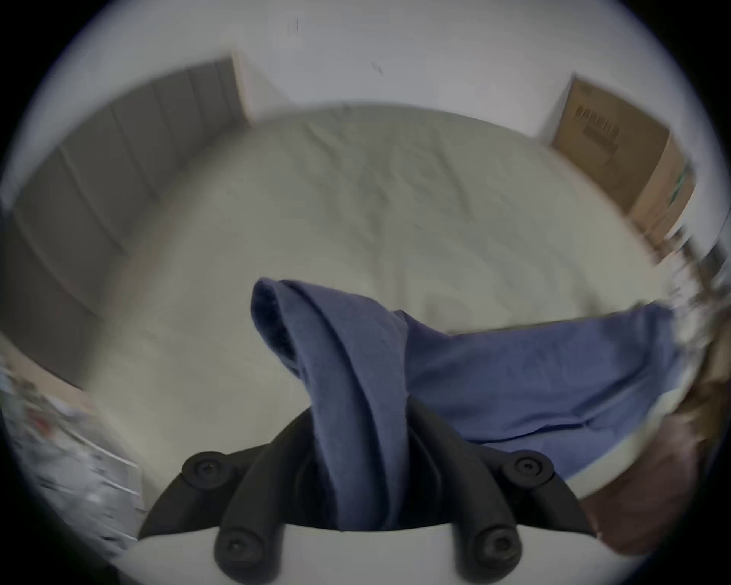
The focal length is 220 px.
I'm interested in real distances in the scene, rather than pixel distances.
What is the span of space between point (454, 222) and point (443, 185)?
3.45 inches

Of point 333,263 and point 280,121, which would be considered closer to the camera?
point 333,263

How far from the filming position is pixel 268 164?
0.397 m

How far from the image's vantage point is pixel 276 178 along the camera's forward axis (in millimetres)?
353

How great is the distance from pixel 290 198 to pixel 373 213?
143 millimetres

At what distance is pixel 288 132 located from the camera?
0.520m

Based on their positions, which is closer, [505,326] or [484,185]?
[505,326]

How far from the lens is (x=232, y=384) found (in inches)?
6.81

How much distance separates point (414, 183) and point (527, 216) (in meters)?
0.180

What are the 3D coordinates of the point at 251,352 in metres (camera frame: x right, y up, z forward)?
(-0.112, -0.057, 0.189)

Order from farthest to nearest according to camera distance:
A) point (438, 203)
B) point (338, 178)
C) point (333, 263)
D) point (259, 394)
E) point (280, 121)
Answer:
point (280, 121) > point (338, 178) > point (438, 203) > point (333, 263) > point (259, 394)

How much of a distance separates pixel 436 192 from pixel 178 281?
0.414m

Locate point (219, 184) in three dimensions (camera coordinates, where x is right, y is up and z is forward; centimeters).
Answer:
(-34.9, 26.2, 39.9)

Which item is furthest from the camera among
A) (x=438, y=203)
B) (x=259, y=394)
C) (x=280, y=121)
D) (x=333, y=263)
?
(x=280, y=121)

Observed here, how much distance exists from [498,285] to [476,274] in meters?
0.026

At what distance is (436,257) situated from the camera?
8.73 inches

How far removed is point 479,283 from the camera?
20.0 cm

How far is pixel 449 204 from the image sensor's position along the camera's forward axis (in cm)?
26.5

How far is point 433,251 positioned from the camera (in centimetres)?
22.6

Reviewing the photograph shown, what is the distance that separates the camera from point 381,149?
14.48 inches

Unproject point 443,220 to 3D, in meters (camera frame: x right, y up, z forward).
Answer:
(0.096, 0.091, 0.249)

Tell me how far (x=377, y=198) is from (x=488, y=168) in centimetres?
23.8

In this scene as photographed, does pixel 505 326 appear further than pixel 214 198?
No
